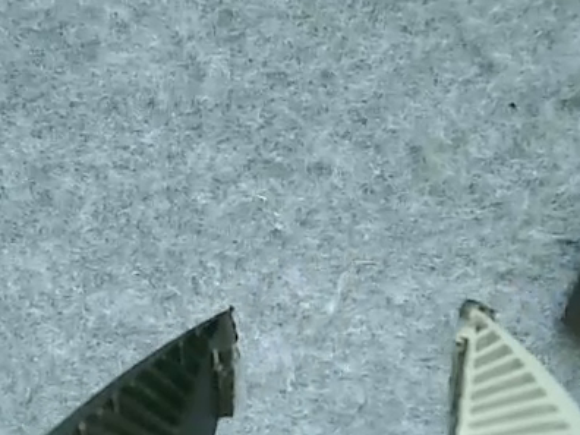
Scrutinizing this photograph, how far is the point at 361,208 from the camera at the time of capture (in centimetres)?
18.7

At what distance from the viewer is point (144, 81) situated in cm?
18.7

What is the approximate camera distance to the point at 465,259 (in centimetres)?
18.6

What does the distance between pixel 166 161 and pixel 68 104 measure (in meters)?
0.03

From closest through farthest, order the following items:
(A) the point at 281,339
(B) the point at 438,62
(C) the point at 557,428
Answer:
1. (C) the point at 557,428
2. (B) the point at 438,62
3. (A) the point at 281,339

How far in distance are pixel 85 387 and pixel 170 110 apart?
3.74 inches

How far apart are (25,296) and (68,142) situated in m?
0.05

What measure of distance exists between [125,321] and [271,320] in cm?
4.7

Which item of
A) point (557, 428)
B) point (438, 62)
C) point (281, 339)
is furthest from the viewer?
point (281, 339)

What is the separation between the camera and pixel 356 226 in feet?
0.62

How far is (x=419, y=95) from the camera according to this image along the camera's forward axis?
0.18 meters

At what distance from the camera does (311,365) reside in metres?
0.20

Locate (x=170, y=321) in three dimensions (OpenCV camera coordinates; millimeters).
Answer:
(-37, 32, 203)

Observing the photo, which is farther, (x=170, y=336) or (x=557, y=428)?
(x=170, y=336)

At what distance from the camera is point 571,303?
18.0 centimetres

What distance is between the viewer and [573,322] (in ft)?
0.58

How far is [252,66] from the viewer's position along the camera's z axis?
0.18m

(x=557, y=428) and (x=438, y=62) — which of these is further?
(x=438, y=62)

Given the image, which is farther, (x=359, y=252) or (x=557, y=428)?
(x=359, y=252)

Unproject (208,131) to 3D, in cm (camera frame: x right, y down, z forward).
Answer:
(-2.3, -2.5, 18.8)

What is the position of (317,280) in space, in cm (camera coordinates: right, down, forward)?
(0.8, 1.8, 19.3)

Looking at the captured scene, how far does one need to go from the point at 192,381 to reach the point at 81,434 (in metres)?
0.02
